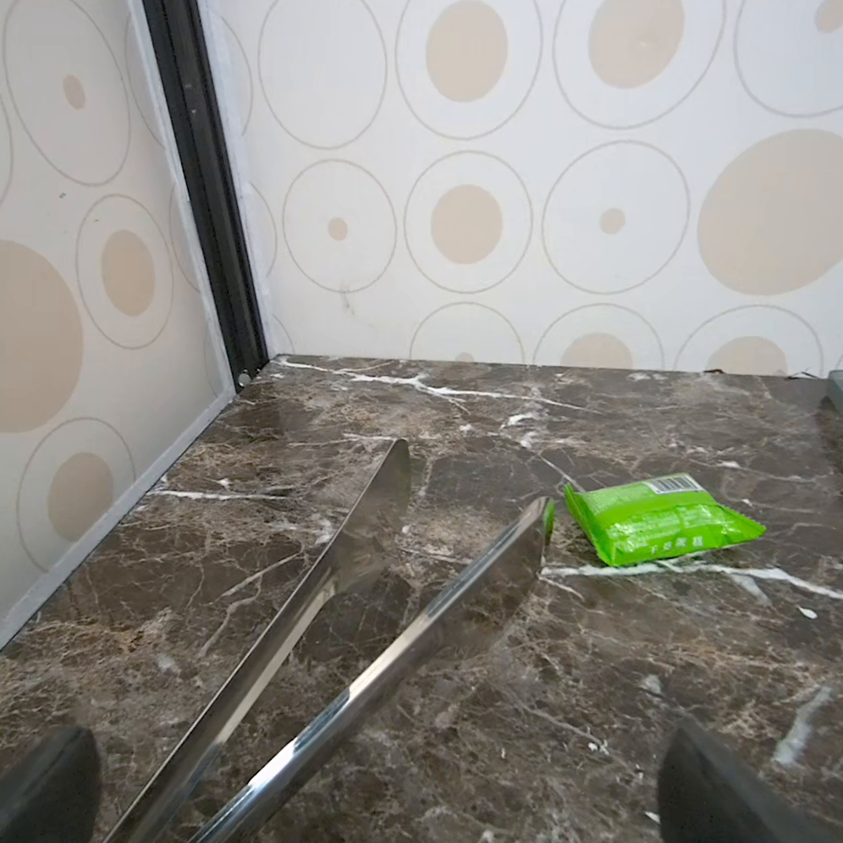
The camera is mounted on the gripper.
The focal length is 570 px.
**Question:** How far is the fingertip position from the green packet (cm)? Tell me briefly.
**Answer:** I estimate 22.9 cm.

